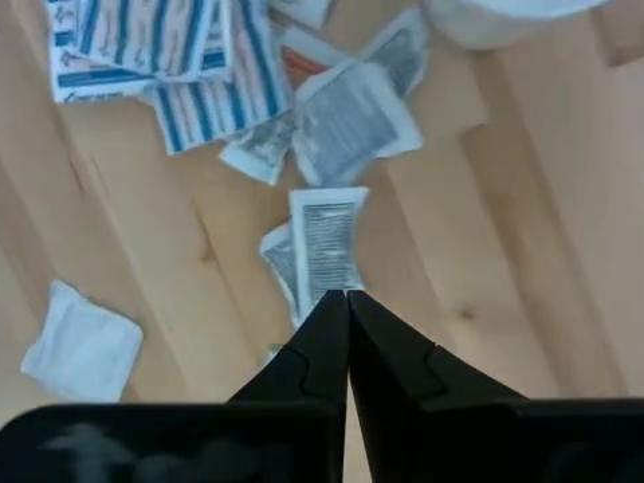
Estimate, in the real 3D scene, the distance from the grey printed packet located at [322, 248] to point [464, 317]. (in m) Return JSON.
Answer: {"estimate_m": 0.07}
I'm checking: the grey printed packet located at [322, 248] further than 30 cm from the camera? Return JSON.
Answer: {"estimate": false}
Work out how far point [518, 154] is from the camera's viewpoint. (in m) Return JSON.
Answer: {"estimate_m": 0.17}
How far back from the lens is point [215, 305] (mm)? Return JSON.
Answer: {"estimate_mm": 211}
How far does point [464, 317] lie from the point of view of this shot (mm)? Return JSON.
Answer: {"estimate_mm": 189}
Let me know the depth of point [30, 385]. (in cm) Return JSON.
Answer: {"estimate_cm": 24}
